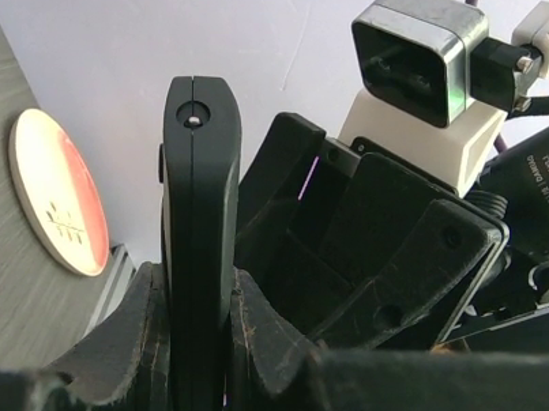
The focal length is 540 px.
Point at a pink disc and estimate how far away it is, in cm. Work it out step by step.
Location: (57, 192)
Edges: (18, 115), (97, 274)
Apparent size = √((97 - 18)² + (274 - 115)²) = 178 px
Actual size ≈ 20.4 cm
Distance from the camera = focal length × actual size / apparent size = 540 × 20.4 / 178 = 61.9 cm
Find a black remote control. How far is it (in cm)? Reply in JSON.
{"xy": [200, 193], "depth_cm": 8.6}
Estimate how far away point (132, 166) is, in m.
0.762
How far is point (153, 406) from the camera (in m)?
0.073
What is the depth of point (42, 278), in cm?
53.4
